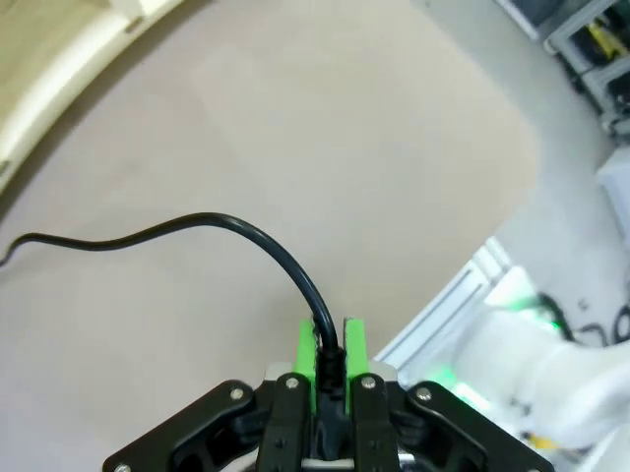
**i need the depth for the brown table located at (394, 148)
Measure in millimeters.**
It's about 341 mm away.

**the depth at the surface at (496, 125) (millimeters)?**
Estimated at 351 mm.

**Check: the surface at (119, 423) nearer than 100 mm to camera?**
no

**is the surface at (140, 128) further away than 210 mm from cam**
yes

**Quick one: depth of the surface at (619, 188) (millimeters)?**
The depth is 1274 mm.

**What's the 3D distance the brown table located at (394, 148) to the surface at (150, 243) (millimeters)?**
About 258 mm.

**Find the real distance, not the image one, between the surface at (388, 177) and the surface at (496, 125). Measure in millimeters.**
Looks like 150 mm.

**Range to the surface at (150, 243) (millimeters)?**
Maybe 320 mm.

